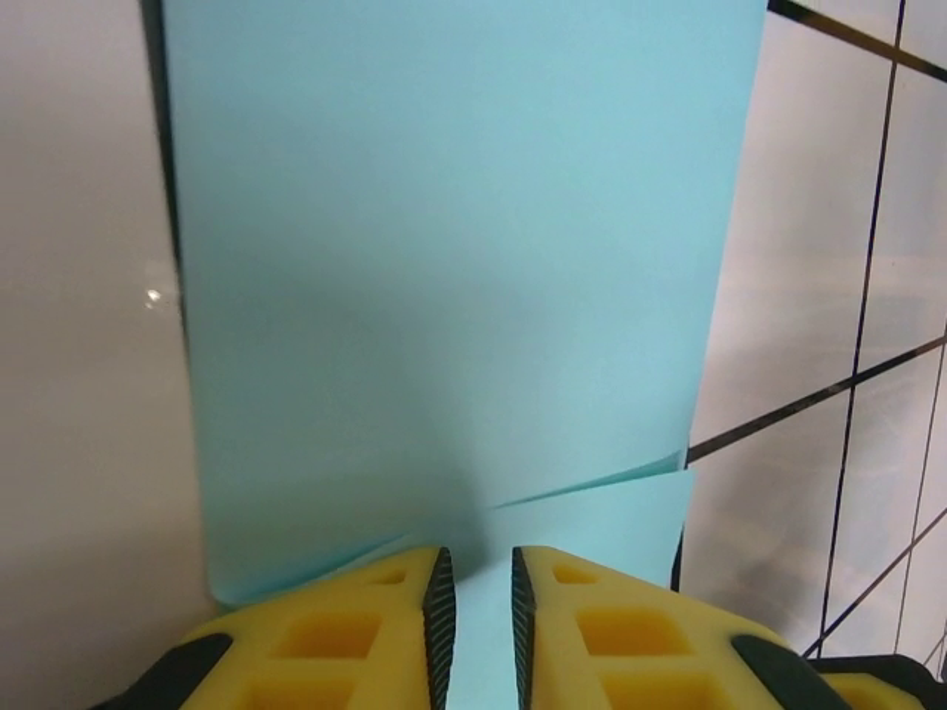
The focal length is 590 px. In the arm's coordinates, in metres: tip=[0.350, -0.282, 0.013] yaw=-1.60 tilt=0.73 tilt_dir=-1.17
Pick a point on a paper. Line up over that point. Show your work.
Paper: at (455, 206)
Going straight down, the gripper lands at: (461, 560)
Gap right in the picture ≈ -0.003 m
Gap up in the picture ≈ 0.057 m
Picture right, in the arm's axes = (cos(yaw), sin(yaw)) = (cos(-1.60), sin(-1.60)) = (-0.029, -1.000)
Picture up, in the arm's axes = (-sin(yaw), cos(yaw)) = (1.000, -0.029)
Move = gap right · picture right + gap up · picture up = -0.003 · (-0.029, -1.000) + 0.057 · (1.000, -0.029) = (0.057, 0.001) m
Target = tip + move = (0.350, -0.282) + (0.057, 0.001) = (0.407, -0.281) m
Distance to move = √(0.057² + 0.001²) = 0.057 m
Lined up to begin with (within 0.02 m)? 0.057 ≥ 0.02, so no
